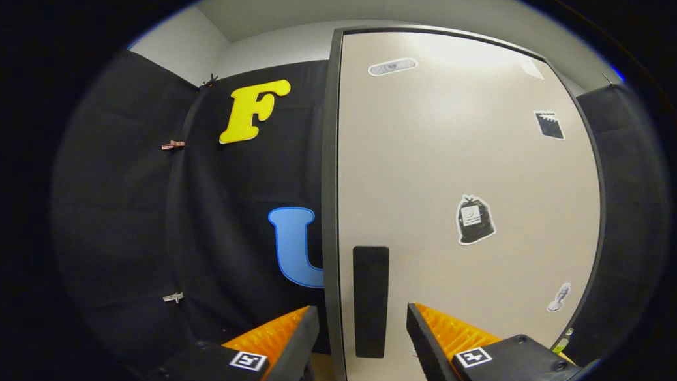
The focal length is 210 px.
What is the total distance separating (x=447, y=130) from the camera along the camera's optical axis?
197 millimetres

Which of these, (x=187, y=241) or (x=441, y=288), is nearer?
(x=441, y=288)

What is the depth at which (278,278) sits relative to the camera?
0.683 metres

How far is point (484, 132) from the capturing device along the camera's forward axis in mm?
188

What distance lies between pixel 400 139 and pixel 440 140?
0.042 m

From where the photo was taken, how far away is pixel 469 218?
0.179 metres

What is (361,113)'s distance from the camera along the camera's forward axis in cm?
21.9

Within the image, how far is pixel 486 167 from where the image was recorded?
182 millimetres

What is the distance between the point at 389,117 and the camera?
21.2cm

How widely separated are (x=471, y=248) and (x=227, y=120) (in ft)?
3.138

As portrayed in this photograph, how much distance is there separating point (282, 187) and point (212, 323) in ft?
2.605

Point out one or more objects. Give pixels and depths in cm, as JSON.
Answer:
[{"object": "shoe cabinet", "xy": [461, 169], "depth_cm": 18.8}]

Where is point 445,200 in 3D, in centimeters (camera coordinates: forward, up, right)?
(18.7, -0.9, 10.3)

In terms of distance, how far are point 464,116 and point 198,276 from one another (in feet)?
3.382

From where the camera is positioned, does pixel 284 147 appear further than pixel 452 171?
Yes

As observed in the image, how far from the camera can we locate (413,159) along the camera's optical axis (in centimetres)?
20.0

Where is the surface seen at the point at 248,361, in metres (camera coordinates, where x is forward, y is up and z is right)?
(0.053, -0.076, -0.041)

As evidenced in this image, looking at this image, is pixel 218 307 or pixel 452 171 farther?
pixel 218 307
